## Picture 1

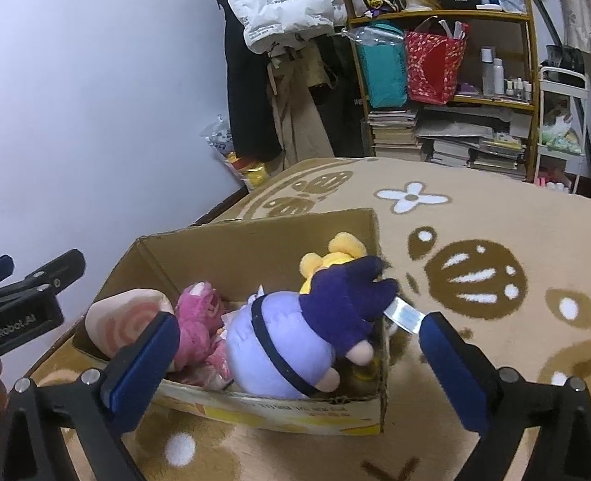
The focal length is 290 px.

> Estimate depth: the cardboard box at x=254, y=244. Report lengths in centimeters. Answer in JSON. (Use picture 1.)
{"answer_cm": 25.2}
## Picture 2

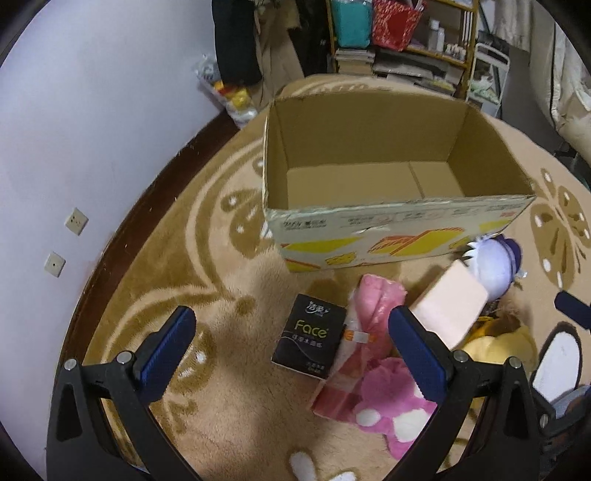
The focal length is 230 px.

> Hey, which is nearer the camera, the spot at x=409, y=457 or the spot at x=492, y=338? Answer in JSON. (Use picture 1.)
{"answer": "spot at x=409, y=457"}
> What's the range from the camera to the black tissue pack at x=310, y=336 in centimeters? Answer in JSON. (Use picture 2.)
{"answer_cm": 17.3}
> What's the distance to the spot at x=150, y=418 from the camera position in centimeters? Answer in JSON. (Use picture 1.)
{"answer_cm": 22.3}
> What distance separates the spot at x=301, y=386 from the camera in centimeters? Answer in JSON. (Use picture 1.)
{"answer_cm": 13.0}
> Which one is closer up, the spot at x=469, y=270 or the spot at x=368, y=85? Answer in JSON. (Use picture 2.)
{"answer": "spot at x=469, y=270"}
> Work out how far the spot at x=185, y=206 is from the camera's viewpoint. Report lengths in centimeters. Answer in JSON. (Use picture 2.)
{"answer_cm": 31.1}
